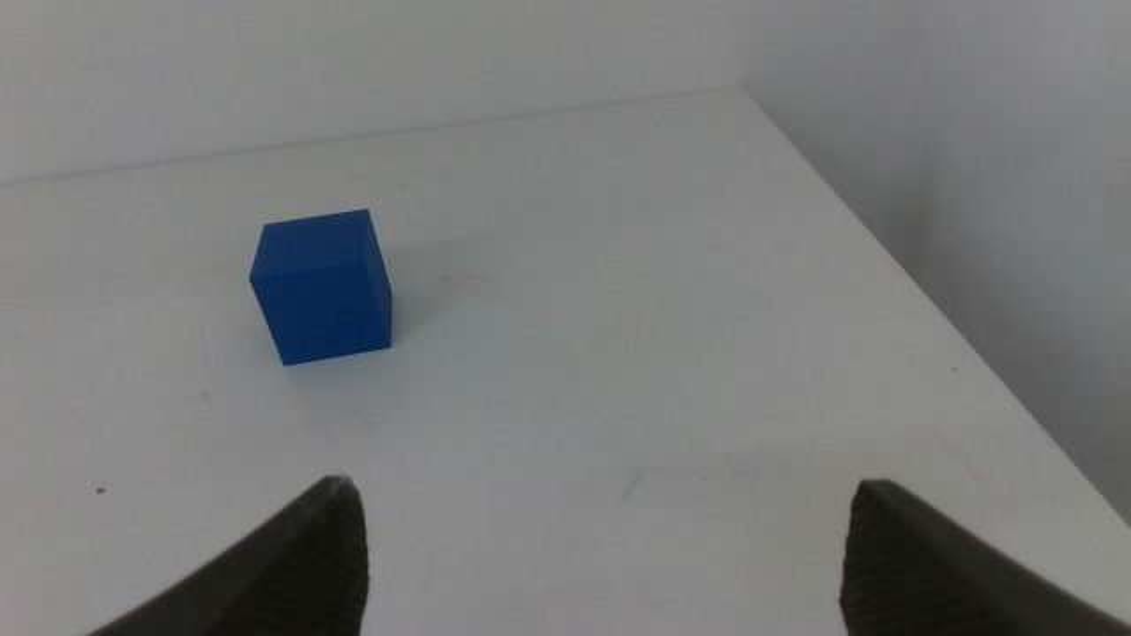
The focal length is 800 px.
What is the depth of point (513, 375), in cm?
36.4
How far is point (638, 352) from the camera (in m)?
0.37
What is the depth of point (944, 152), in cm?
59.8
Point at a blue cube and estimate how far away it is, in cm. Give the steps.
Pixel: (322, 285)
Opposite edges: (308, 218), (333, 357)
Span in pixels = sqrt((333 - 308)^2 + (357 - 218)^2) = 141 px
Actual span: about 6.9 cm
Depth = focal length * actual span / span in pixels = 800 * 6.9 / 141 = 39.1 cm
